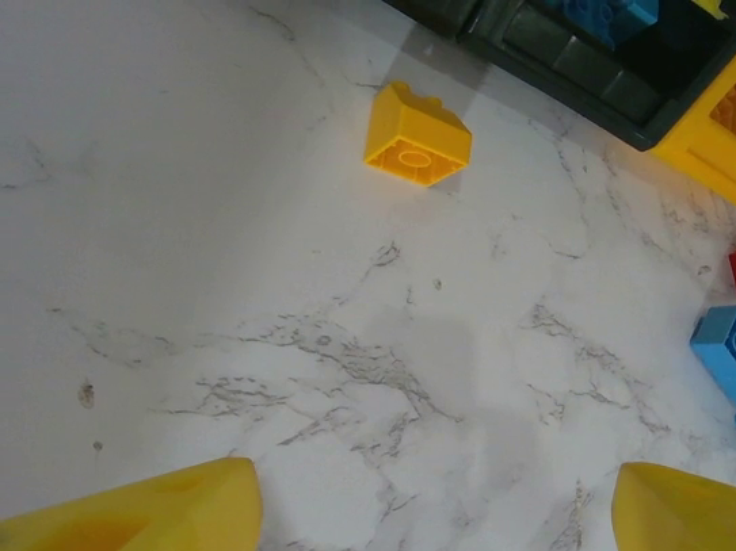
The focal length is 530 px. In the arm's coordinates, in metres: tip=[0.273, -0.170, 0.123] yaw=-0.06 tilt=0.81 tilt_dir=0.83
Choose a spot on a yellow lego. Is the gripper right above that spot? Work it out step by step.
Yellow lego: pixel (420, 142)
Spot straight below the gripper: (264, 426)
Error right in the image ≈ 0.044 m
Error up in the image ≈ 0.104 m
Image right, in the arm's axes = (cos(yaw), sin(yaw)) = (cos(-0.06), sin(-0.06)) = (0.998, -0.060)
Image up, in the arm's axes = (-sin(yaw), cos(yaw)) = (0.060, 0.998)
Move = error right × image right + error up × image up = 0.044 × (0.998, -0.060) + 0.104 × (0.060, 0.998) = (0.050, 0.101) m
Goal = tip + move = (0.273, -0.170) + (0.050, 0.101) = (0.323, -0.069) m
Distance to move = √(0.050² + 0.101²) = 0.113 m
Lined up (within 0.02 m)? 0.113 ≥ 0.02, so no
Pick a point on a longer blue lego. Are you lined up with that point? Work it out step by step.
Longer blue lego: pixel (727, 341)
Spot straight below the gripper: (264, 426)
Error right in the image ≈ 0.262 m
Error up in the image ≈ 0.038 m
Image right, in the arm's axes = (cos(yaw), sin(yaw)) = (cos(-0.06), sin(-0.06)) = (0.998, -0.060)
Image up, in the arm's axes = (-sin(yaw), cos(yaw)) = (0.060, 0.998)
Move = error right × image right + error up × image up = 0.262 × (0.998, -0.060) + 0.038 × (0.060, 0.998) = (0.264, 0.022) m
Goal = tip + move = (0.273, -0.170) + (0.264, 0.022) = (0.537, -0.148) m
Distance to move = √(0.264² + 0.022²) = 0.265 m
Lined up (within 0.02 m)? 0.265 ≥ 0.02, so no
